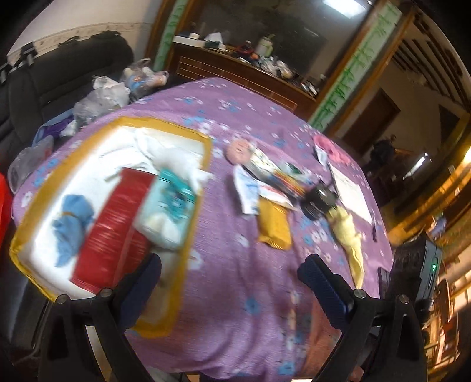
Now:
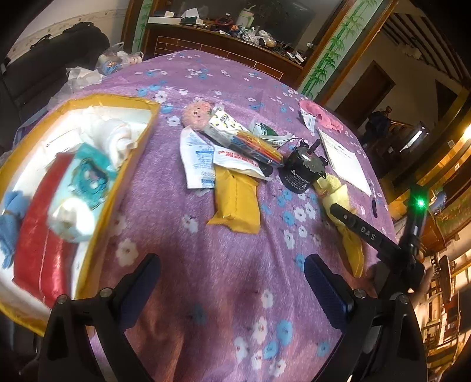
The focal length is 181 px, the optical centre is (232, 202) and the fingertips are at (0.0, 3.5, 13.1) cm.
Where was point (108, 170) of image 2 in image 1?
[186, 193]
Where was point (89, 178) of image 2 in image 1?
[172, 197]
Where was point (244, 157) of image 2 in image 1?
[277, 190]
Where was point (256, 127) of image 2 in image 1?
[285, 166]
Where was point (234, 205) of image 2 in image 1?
[275, 228]
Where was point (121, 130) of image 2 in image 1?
[195, 162]
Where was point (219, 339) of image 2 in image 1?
[265, 325]
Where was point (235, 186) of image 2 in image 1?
[275, 214]
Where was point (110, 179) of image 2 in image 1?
[189, 201]
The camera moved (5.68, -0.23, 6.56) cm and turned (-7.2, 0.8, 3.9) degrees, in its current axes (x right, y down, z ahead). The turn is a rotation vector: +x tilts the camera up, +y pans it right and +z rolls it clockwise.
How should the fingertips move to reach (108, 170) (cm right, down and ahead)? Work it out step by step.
Match in image 1: (186, 193)
Lens distortion: too large to triangulate
Estimated depth ~ 13.5 cm
Right of the camera ~ -11.3 cm
Down from the camera ~ -3.0 cm
Offset = (right, down, depth) - fingertips = (-11.3, -3.0, 13.5) - (0.0, 3.5, 13.1) = (-11.3, -6.5, 0.4) cm
Would closing now pinch that exact spot? no
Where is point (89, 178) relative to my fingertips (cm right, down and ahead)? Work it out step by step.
Match in image 1: (172, 197)
Lens distortion: too large to triangulate
Estimated depth ~ 11.9 cm
Right of the camera ~ -12.3 cm
Down from the camera ~ -2.1 cm
Offset = (right, down, depth) - fingertips = (-12.3, -2.1, 11.9) - (0.0, 3.5, 13.1) = (-12.3, -5.6, -1.2) cm
Would closing now pinch that exact spot? no
